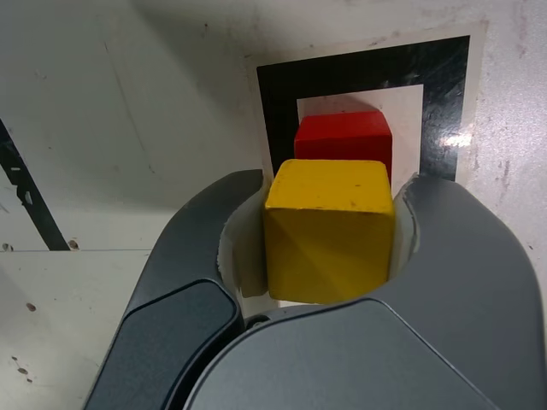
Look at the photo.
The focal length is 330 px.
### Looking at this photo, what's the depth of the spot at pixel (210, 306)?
6.9 centimeters.

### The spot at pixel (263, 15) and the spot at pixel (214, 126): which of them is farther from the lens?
Probably the spot at pixel (214, 126).

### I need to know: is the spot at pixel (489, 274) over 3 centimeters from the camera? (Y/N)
Y.

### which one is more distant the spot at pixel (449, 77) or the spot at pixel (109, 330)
Probably the spot at pixel (109, 330).

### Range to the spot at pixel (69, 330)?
30.8 centimeters from the camera.

